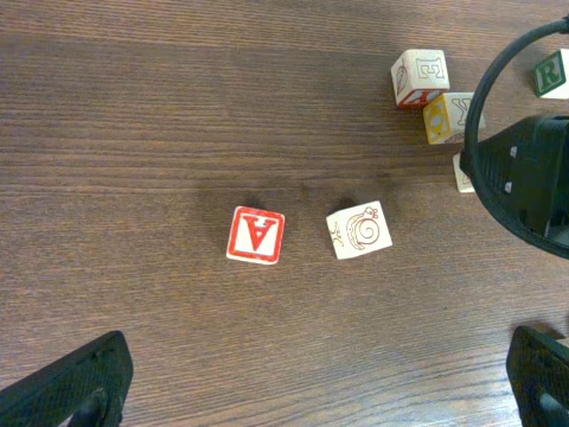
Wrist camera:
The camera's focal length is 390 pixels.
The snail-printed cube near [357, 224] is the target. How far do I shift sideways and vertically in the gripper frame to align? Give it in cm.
2.3 to the right, 4.1 down
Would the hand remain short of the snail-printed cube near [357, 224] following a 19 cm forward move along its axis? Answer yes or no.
no
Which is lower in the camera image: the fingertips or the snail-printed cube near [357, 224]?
the fingertips
